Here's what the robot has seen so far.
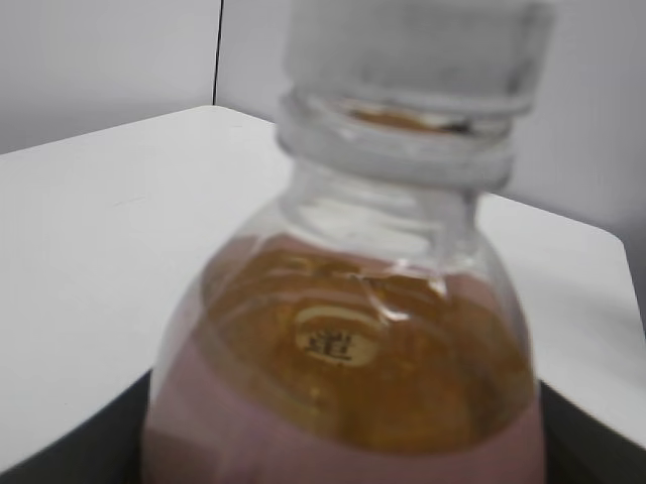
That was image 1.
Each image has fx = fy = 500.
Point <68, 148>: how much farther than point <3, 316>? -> ~226mm.
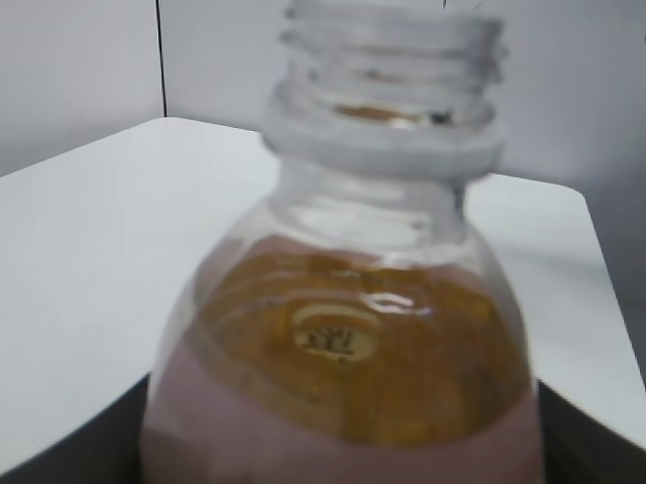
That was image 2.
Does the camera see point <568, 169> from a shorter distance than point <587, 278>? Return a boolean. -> False
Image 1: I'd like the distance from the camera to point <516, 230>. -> ~537mm.
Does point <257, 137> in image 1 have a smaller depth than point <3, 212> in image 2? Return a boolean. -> False
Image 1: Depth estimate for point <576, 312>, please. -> ~411mm.
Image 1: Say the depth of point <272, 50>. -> ~693mm.
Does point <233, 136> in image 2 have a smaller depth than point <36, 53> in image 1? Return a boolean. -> False
